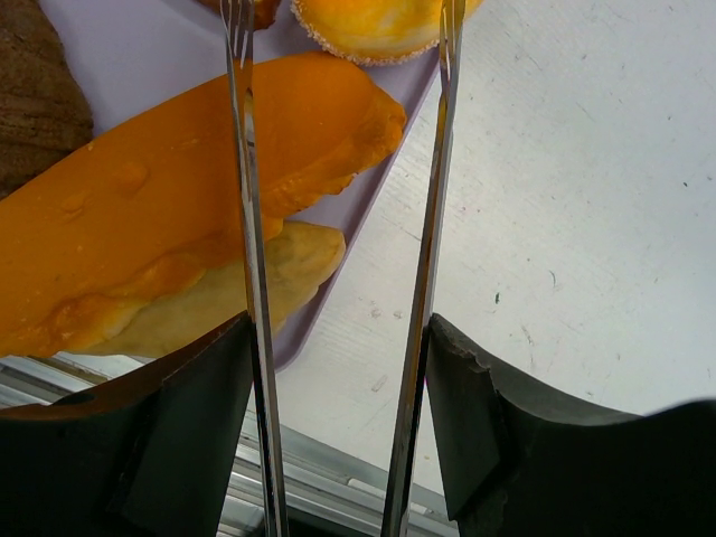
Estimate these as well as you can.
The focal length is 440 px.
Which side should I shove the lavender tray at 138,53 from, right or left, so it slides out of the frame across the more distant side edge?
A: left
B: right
A
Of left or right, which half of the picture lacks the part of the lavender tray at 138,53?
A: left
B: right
B
